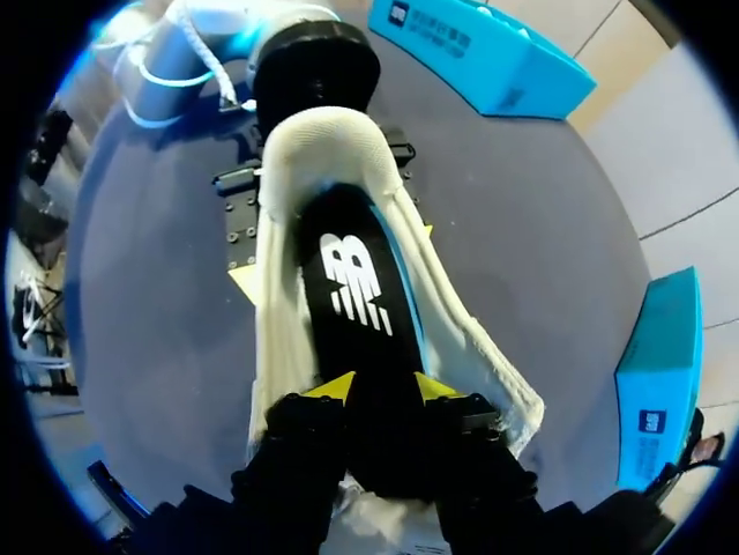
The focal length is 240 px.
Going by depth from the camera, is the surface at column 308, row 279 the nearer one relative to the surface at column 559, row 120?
Yes.
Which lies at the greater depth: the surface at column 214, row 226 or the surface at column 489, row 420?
The surface at column 214, row 226.
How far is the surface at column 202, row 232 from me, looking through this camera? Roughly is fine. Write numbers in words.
Sixteen centimetres.
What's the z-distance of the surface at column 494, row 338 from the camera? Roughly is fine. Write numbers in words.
Eighteen centimetres.
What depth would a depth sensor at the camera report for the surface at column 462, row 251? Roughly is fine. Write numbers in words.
Twenty centimetres.
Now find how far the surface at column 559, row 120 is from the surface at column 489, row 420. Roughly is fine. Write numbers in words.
Fifty-eight centimetres.
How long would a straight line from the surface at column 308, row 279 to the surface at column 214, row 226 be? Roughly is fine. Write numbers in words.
Twelve centimetres.
